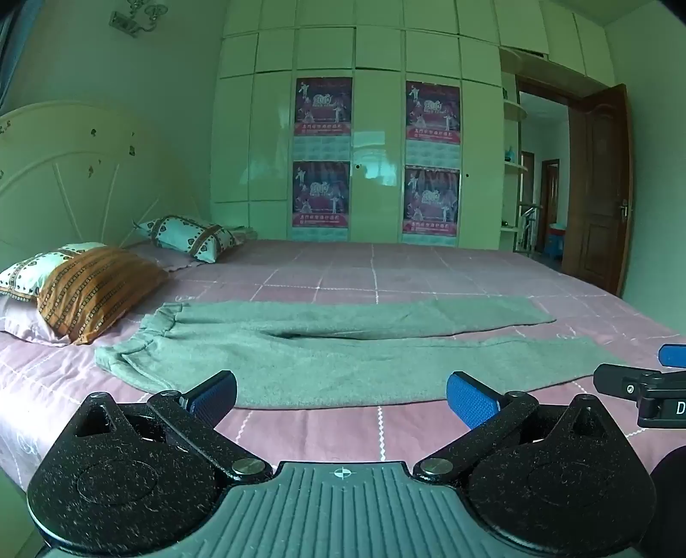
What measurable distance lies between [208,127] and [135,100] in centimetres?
85.8

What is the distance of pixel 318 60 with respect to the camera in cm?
178.2

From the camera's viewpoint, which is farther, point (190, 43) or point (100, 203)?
point (190, 43)

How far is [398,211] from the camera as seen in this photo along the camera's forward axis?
2.114 meters

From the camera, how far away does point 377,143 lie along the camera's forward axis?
6.482 ft

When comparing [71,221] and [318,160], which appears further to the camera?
[318,160]

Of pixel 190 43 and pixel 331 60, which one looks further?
pixel 331 60

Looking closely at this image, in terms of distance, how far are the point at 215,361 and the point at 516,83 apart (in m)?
3.107

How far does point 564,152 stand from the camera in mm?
4383

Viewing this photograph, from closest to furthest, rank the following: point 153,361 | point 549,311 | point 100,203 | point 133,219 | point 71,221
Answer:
point 153,361 < point 549,311 < point 71,221 < point 100,203 < point 133,219

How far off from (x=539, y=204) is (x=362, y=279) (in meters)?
6.186

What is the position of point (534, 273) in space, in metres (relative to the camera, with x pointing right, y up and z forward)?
(0.722, 0.090, 1.068)

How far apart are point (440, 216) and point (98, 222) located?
2004mm

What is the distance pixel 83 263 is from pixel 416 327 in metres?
0.747

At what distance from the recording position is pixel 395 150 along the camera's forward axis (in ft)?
6.520

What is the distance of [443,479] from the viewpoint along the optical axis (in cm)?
5.9

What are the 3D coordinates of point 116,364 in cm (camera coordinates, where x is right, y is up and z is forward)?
(-33.0, -9.8, 38.1)

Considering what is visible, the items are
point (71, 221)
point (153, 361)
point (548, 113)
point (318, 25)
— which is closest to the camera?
point (153, 361)

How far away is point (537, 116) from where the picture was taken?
4385mm

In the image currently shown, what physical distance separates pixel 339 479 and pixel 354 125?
2.219 meters

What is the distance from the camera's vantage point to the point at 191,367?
423mm

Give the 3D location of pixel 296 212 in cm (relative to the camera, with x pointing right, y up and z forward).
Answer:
(-31.3, 57.3, 213.2)

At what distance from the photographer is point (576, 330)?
588mm
